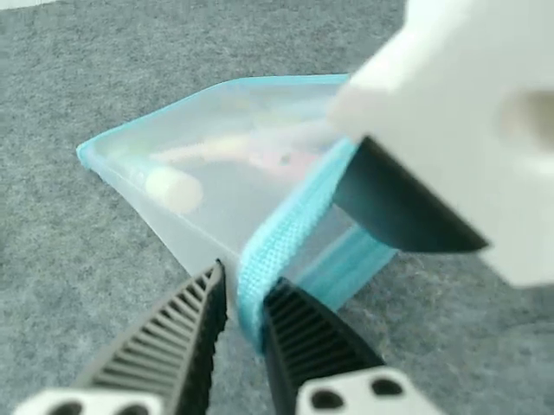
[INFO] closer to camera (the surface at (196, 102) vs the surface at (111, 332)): surface at (111, 332)
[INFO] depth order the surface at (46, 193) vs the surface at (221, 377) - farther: surface at (46, 193)
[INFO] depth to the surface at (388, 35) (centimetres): 32
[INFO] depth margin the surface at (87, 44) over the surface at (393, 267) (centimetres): 8
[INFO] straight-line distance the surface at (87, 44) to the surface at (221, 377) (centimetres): 27
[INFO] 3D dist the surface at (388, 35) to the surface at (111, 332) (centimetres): 29
